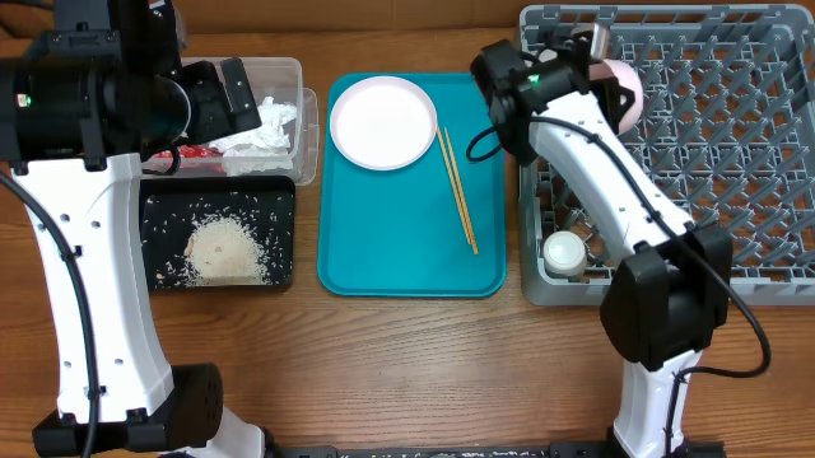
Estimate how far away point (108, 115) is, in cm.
36.2
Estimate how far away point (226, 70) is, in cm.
54.5
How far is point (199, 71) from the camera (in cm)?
52.0
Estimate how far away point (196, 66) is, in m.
0.520
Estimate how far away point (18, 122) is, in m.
0.349
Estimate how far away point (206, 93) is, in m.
0.523
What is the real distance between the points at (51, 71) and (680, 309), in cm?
50.7
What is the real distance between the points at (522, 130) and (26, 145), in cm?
43.5
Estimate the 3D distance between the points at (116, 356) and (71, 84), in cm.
17.4
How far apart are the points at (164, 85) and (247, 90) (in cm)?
8.5
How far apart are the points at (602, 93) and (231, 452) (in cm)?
56.3
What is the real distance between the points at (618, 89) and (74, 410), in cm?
62.0
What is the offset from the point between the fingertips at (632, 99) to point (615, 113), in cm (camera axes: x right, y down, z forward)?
-2.7, 2.1, -1.6
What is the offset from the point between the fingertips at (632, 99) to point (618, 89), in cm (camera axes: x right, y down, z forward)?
-4.7, 0.6, -7.9
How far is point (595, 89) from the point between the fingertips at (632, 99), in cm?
10.7
